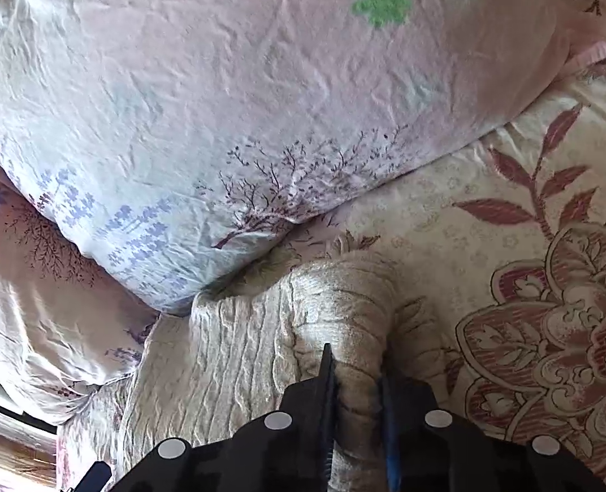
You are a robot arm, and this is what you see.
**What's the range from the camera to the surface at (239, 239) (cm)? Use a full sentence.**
Looking through the camera, the surface at (239, 239) is about 22.3 cm away.

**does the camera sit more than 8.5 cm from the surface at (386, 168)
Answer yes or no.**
Yes

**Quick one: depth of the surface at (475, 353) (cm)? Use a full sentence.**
The estimated depth of the surface at (475, 353) from the camera is 12.5 cm.

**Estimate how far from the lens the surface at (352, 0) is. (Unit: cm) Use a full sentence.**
The distance from the camera to the surface at (352, 0) is 10.3 cm.

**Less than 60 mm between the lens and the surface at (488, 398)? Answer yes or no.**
No

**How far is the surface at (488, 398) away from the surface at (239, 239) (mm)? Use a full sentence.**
A straight line from the surface at (488, 398) to the surface at (239, 239) would be 170 mm long.

